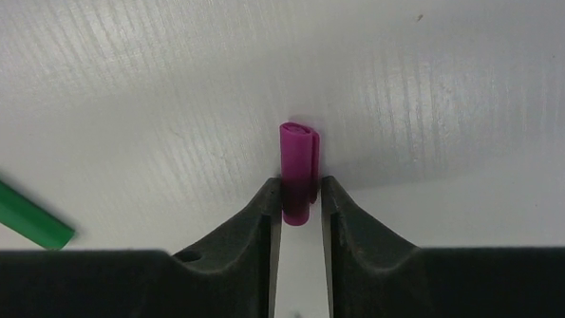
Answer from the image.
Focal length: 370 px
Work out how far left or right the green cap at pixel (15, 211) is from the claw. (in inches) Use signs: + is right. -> -4
